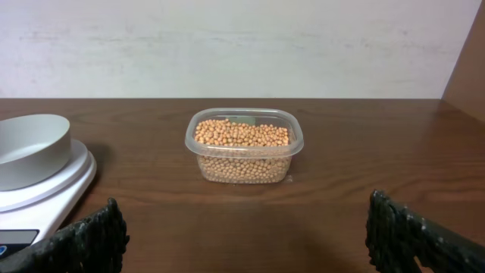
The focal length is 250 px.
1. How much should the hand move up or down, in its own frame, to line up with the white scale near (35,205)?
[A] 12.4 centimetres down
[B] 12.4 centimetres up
[A]
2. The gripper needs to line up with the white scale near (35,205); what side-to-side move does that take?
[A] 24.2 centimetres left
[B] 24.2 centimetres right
[A]
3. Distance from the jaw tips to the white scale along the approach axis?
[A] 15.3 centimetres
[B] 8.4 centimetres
[A]
